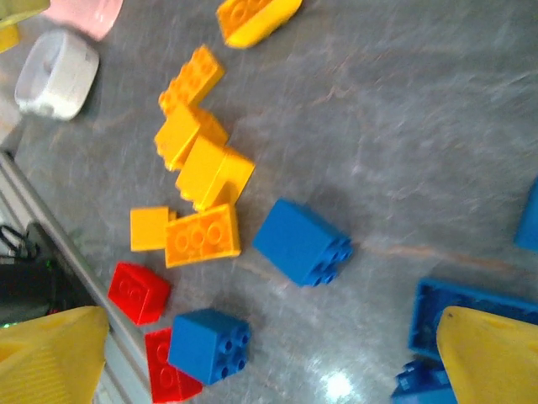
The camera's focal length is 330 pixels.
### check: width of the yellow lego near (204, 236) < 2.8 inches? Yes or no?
Yes

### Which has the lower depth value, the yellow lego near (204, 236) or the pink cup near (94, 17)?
The yellow lego

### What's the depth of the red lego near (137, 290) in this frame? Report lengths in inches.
10.1 inches

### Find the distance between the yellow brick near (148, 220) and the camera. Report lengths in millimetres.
256 millimetres

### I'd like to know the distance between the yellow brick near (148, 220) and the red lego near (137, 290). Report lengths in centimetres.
5.5 centimetres

